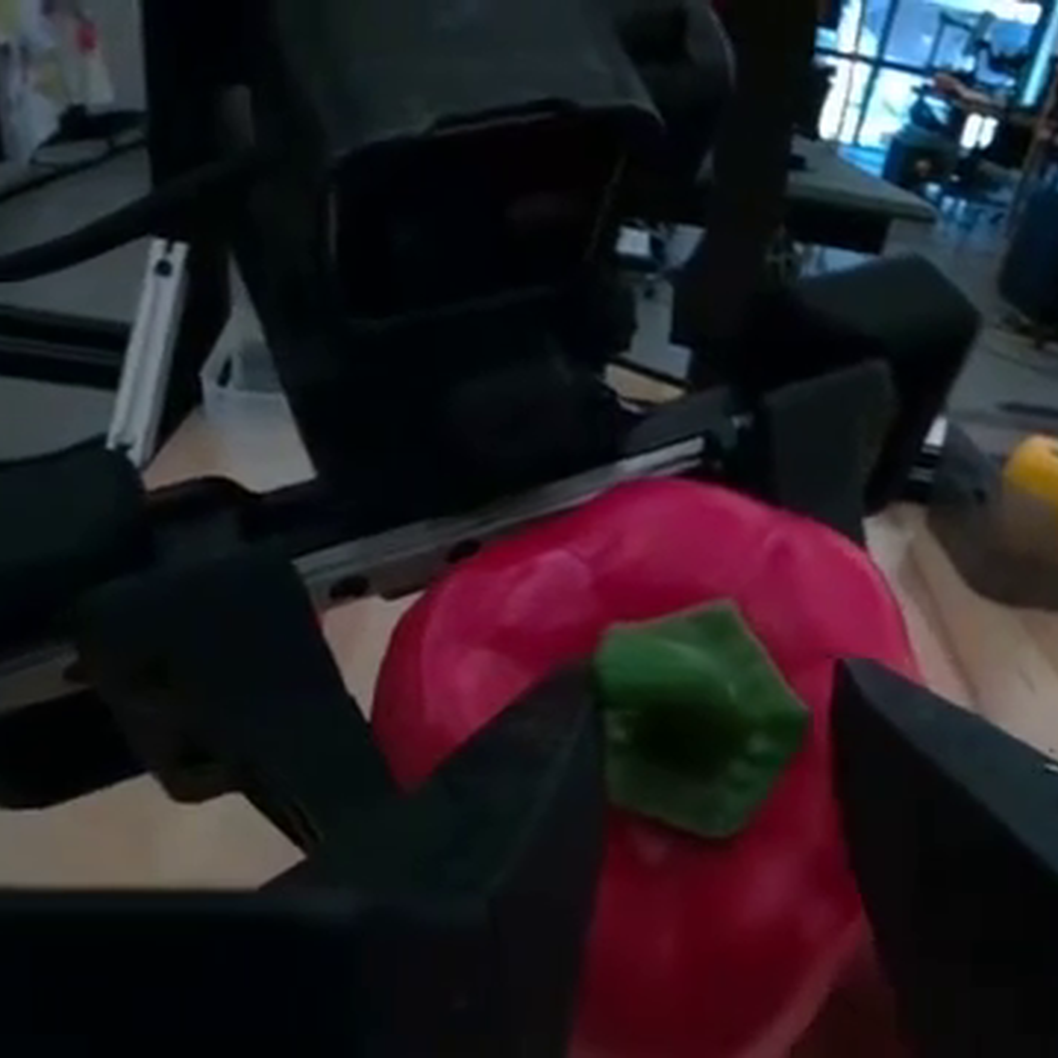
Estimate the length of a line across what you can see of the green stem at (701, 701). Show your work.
True size ~ 2.5 cm
Edges: (690, 613), (719, 840)
Size in pixels = sqrt((719 - 690)**2 + (840 - 613)**2) = 229 px
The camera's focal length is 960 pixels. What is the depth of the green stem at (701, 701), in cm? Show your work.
Distance = focal length * true size / size in pixels = 960 * 2.5 / 229 = 10.5 cm
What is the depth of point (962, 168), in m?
4.853
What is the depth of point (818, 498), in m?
0.156
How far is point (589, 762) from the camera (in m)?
0.088
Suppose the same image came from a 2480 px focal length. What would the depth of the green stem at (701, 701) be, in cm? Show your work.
Distance = focal length * true size / size in pixels = 2480 * 2.5 / 229 = 27.1 cm
